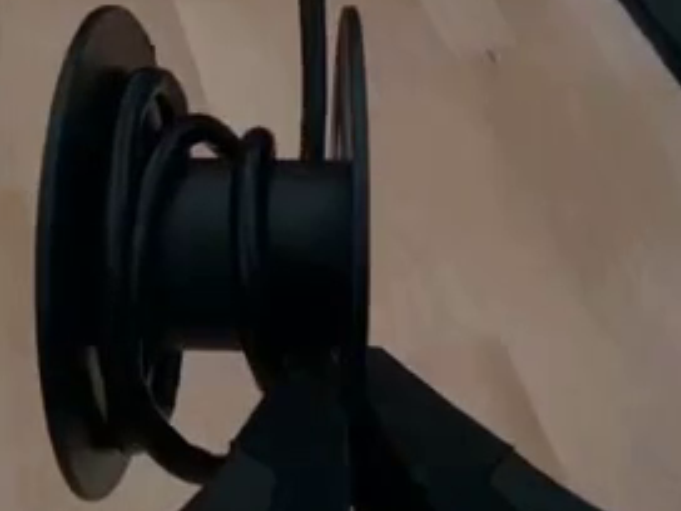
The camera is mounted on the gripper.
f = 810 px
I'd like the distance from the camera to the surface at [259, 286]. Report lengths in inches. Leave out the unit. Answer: 4.2
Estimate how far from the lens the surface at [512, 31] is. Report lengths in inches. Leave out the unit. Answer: 17.2
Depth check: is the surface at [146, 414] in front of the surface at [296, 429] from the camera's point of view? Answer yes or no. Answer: no
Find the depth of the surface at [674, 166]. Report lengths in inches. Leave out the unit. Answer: 15.9
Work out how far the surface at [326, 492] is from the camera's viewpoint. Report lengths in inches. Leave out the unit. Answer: 2.6
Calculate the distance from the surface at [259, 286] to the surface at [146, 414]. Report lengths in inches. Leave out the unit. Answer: 0.9
